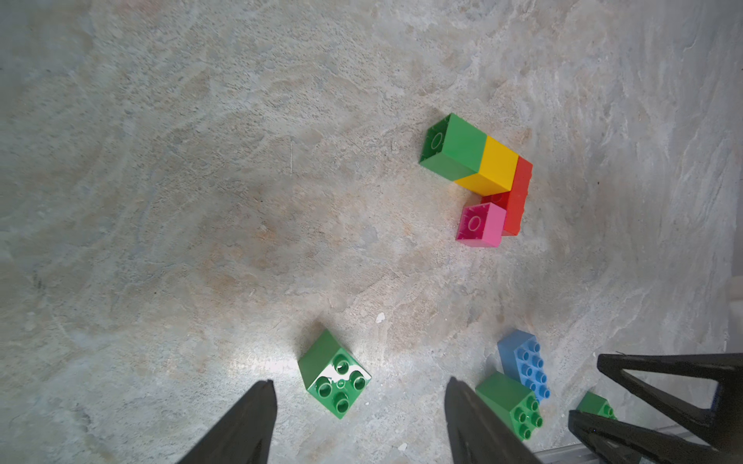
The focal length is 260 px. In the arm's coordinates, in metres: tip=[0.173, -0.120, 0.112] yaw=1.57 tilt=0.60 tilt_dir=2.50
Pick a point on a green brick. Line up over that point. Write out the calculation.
Green brick: at (336, 378)
Going straight down, the gripper lands at: (308, 319)
Error right in the image ≈ 0.011 m
Error up in the image ≈ -0.027 m
Image right, in the arm's axes = (cos(yaw), sin(yaw)) = (cos(1.57), sin(1.57)) = (0.001, 1.000)
Image up, in the arm's axes = (-sin(yaw), cos(yaw)) = (-1.000, 0.001)
Move = error right × image right + error up × image up = 0.011 × (0.001, 1.000) + (-0.027) × (-1.000, 0.001) = (0.027, 0.011) m
Goal = tip + move = (0.173, -0.120) + (0.027, 0.011) = (0.200, -0.109) m
Length of the move = √(0.027² + 0.011²) = 0.029 m
Lined up before the move (within 0.02 m)? 0.029 ≥ 0.02, so no
